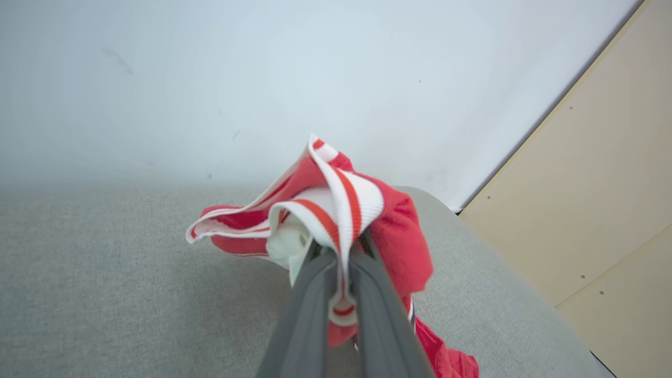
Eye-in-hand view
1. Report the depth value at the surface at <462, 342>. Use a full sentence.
The surface at <462, 342> is at a depth of 27.8 centimeters.
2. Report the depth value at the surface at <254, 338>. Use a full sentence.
The surface at <254, 338> is at a depth of 18.6 centimeters.
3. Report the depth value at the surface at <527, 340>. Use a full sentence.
The surface at <527, 340> is at a depth of 34.2 centimeters.
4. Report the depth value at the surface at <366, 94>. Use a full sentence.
The surface at <366, 94> is at a depth of 53.7 centimeters.
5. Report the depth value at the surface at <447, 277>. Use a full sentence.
The surface at <447, 277> is at a depth of 37.1 centimeters.
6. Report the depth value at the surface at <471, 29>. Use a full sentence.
The surface at <471, 29> is at a depth of 56.5 centimeters.
